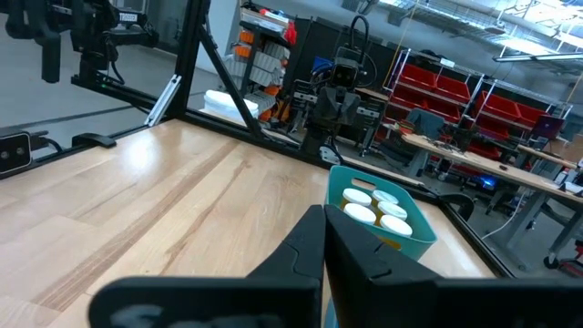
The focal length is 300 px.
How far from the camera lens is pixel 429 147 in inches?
97.45

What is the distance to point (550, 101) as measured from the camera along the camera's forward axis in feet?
13.131

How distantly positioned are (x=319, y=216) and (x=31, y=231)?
0.335 meters

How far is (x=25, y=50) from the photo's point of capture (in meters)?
3.812

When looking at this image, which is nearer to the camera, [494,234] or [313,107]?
[313,107]

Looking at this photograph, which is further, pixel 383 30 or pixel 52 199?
pixel 383 30

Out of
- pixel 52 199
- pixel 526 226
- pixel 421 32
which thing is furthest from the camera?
pixel 421 32

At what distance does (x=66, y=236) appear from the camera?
11.70 inches

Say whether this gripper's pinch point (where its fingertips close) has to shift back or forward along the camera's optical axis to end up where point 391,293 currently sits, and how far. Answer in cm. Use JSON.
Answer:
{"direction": "back", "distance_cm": 6.0}

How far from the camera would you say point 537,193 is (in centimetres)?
266.9

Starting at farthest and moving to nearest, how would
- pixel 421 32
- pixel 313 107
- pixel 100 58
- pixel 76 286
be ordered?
pixel 421 32 → pixel 100 58 → pixel 313 107 → pixel 76 286

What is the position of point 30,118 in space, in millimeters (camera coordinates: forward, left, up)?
(2253, 2031, 359)

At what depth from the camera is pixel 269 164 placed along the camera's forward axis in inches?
26.13

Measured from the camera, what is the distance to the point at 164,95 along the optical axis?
0.693 metres

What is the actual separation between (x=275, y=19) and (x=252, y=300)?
9.105ft

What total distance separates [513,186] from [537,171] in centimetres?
29.8

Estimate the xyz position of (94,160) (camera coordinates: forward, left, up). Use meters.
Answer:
(0.446, 0.304, 0.007)

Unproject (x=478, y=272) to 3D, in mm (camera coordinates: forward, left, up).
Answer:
(501, -319, -185)

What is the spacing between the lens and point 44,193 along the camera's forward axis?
1.128 feet

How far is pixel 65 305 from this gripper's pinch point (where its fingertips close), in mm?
248

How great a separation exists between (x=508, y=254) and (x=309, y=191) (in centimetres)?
305.0

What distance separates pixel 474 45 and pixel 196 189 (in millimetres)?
5351

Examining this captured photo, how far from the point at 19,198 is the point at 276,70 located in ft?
8.003

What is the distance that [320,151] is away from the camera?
30.56 inches

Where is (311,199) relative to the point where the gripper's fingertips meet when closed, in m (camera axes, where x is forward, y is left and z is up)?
(0.455, -0.024, -0.046)

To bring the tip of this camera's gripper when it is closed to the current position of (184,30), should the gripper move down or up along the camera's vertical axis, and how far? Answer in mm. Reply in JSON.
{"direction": "up", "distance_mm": 333}

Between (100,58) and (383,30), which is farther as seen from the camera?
(383,30)
